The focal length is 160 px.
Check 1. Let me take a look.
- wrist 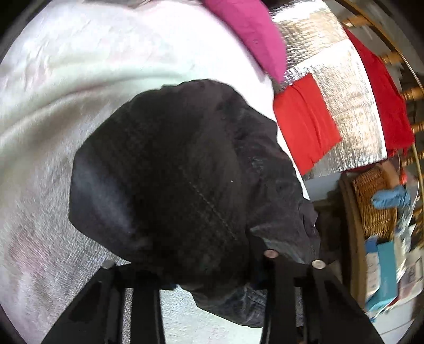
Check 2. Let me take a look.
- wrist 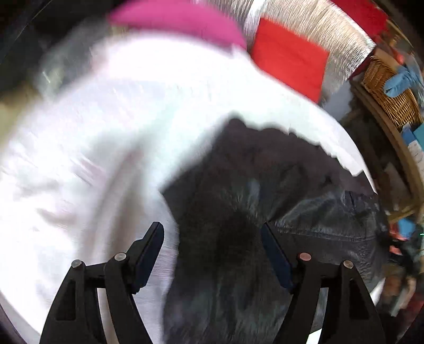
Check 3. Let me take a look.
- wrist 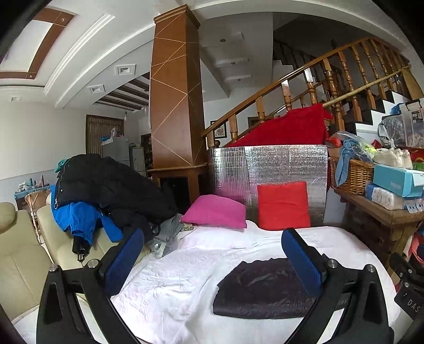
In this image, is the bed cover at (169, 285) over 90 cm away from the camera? No.
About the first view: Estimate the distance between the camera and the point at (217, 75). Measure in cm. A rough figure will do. 31
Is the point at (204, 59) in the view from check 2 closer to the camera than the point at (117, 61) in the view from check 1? No.
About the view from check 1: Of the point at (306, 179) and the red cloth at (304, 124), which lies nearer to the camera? red cloth at (304, 124)
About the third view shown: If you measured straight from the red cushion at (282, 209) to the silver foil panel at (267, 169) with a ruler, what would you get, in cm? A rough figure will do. 35
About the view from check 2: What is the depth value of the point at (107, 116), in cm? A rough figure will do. 21
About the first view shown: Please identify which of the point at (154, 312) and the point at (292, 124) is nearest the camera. point at (154, 312)
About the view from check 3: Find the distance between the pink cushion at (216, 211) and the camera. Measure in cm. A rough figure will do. 98
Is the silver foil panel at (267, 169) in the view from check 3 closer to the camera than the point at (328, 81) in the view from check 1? No.
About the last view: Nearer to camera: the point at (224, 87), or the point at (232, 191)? point at (232, 191)
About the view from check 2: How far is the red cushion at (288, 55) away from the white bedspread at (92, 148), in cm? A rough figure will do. 78
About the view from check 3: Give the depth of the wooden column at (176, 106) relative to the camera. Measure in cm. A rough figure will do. 117
